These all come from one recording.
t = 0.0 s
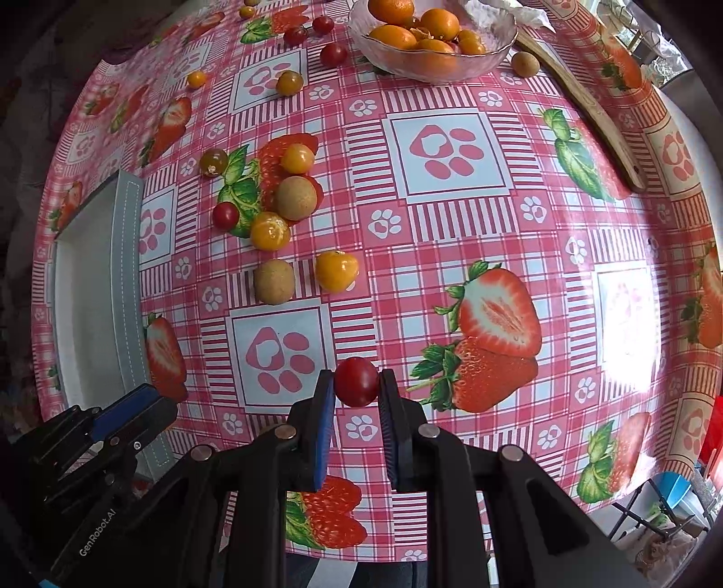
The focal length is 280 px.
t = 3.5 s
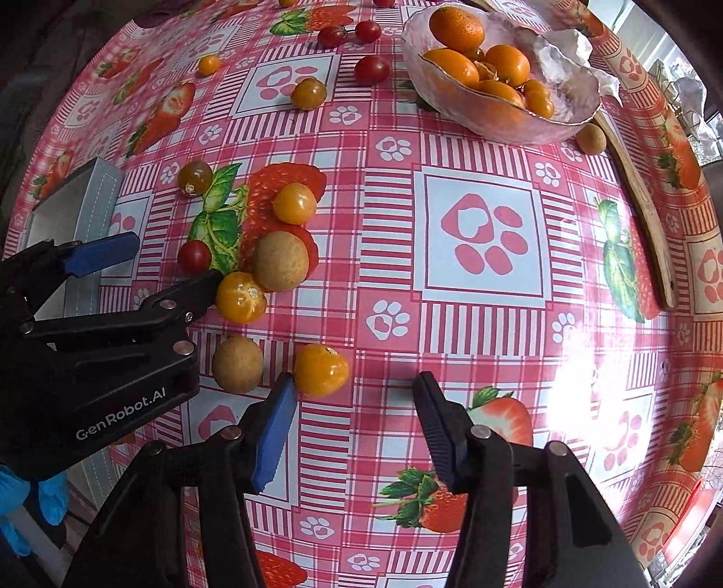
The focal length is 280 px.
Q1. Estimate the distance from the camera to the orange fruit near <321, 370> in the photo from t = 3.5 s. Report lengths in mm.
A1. The estimated depth of the orange fruit near <321, 370> in the photo from t = 3.5 s from the camera is 113mm.

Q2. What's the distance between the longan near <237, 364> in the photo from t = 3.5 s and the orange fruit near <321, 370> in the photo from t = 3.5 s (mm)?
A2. The distance of the longan near <237, 364> in the photo from t = 3.5 s from the orange fruit near <321, 370> in the photo from t = 3.5 s is about 38mm.

